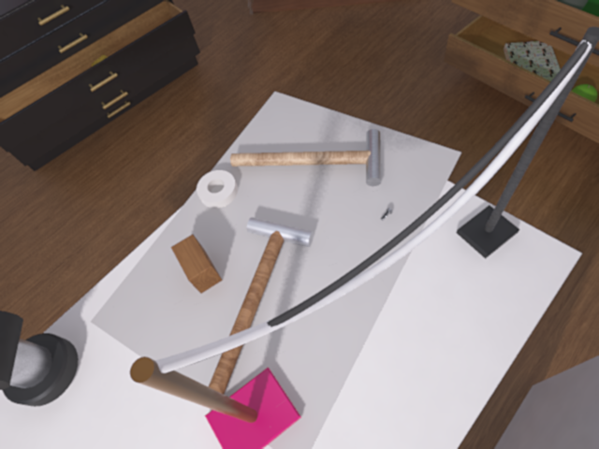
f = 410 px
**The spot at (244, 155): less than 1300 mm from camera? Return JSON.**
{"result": true}

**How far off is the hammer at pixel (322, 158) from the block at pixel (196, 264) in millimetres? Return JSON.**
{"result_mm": 293}

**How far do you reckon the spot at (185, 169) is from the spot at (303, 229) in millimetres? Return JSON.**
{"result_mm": 1111}

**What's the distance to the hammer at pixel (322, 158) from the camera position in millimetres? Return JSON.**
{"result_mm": 748}

